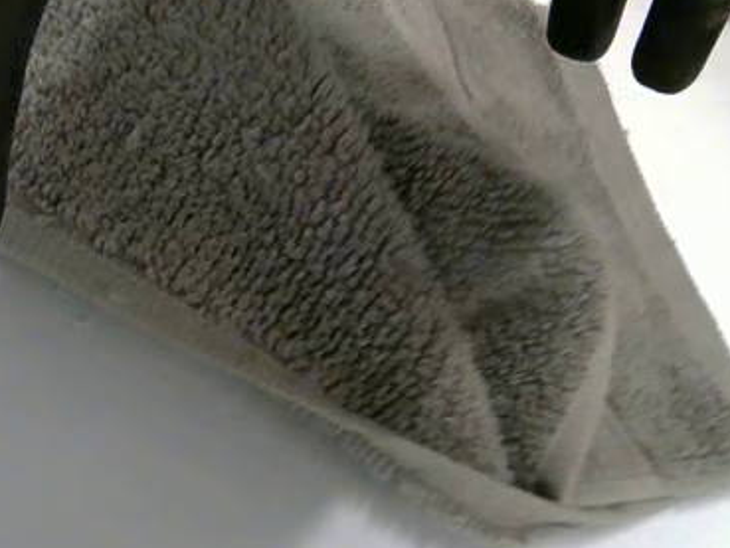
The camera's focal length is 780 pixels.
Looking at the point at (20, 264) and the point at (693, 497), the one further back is the point at (693, 497).
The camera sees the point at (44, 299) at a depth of 0.155 metres.
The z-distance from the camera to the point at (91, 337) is 0.157 metres.
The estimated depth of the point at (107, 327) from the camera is 0.159 metres.
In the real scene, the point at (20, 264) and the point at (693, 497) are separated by 0.193 metres, point to point.
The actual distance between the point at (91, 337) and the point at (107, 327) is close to 0.004 metres.
